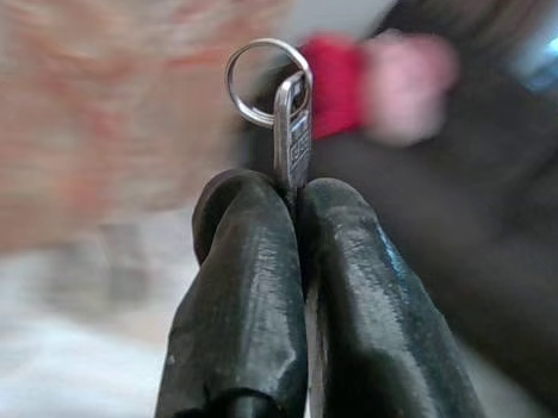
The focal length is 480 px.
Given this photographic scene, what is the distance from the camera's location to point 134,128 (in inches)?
34.76

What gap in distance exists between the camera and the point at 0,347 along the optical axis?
0.861 metres

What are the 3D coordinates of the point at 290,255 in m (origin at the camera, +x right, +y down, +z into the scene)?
(0.001, 0.006, 0.070)

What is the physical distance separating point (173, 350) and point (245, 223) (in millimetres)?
21

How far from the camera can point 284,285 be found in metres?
0.063

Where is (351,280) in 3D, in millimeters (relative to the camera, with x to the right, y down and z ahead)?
(9, 9, 65)

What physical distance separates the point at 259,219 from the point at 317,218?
11mm

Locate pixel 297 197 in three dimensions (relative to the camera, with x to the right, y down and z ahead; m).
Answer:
(0.003, -0.002, 0.091)

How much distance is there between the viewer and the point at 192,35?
85.8cm

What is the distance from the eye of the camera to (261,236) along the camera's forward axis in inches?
2.72

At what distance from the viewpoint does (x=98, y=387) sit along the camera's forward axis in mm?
905

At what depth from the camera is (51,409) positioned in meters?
0.840

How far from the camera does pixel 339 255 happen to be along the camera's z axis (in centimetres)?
6.9

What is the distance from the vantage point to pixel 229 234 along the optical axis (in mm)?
71
